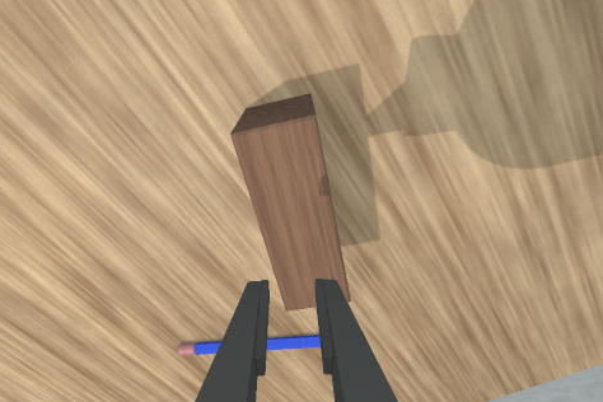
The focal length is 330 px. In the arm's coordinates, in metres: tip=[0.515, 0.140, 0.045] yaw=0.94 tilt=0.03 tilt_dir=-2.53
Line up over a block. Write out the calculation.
Block: pixel (291, 196)
Going straight down, the gripper lands at: (292, 211)
Offset right in the image: about 0.000 m
Offset up in the image: about 0.007 m
Image right, in the arm's axes = (cos(yaw), sin(yaw)) = (cos(0.94), sin(0.94)) = (0.590, 0.808)
Image up, in the arm's axes = (-sin(yaw), cos(yaw)) = (-0.808, 0.590)
Move = offset right * image right + offset up * image up = 0.000 * (0.590, 0.808) + 0.007 * (-0.808, 0.590) = (-0.006, 0.004) m
Goal = tip + move = (0.515, 0.140) + (-0.006, 0.004) = (0.509, 0.144) m
Distance to move = sqrt((-0.006)^2 + 0.004^2) = 0.007 m
Lined up to begin with (within 0.02 m)? 0.007 < 0.02, so yes
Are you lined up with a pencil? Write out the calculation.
Pencil: pixel (272, 344)
Going straight down, the gripper lands at: (292, 211)
Offset right in the image: about -0.018 m
Offset up in the image: about -0.143 m
Image right, in the arm's axes = (cos(yaw), sin(yaw)) = (cos(0.94), sin(0.94)) = (0.590, 0.808)
Image up, in the arm's axes = (-sin(yaw), cos(yaw)) = (-0.808, 0.590)
Move = offset right * image right + offset up * image up = -0.018 * (0.590, 0.808) + (-0.143) * (-0.808, 0.590) = (0.105, -0.099) m
Goal = tip + move = (0.515, 0.140) + (0.105, -0.099) = (0.620, 0.041) m
Distance to move = sqrt(0.105^2 + (-0.099)^2) = 0.144 m
Lined up (within 0.02 m)? 0.144 >= 0.02, so no
